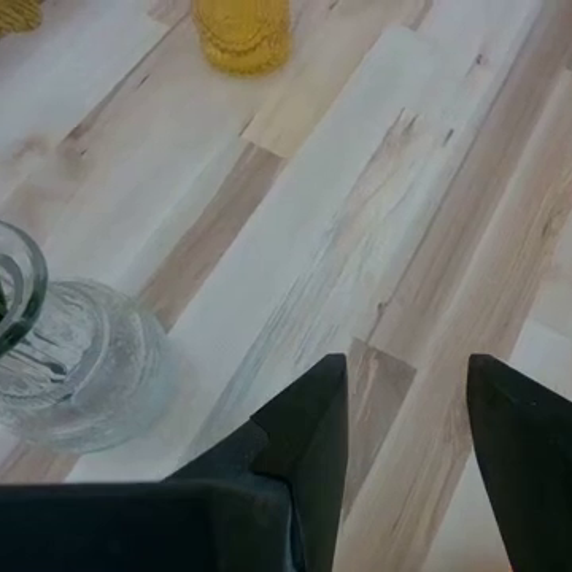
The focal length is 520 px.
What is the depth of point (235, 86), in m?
0.355
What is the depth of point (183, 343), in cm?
28.5
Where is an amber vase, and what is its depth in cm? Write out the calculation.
Position in the image: (226, 42)
Edge pixels: (200, 37), (289, 37)
Apparent span = 289 − 200 = 89 px
Physical span ≈ 5.8 cm
Distance from the camera = focal length × physical span ÷ apparent span = 520 × 5.8 ÷ 89 = 33.9 cm
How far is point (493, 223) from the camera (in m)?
0.329
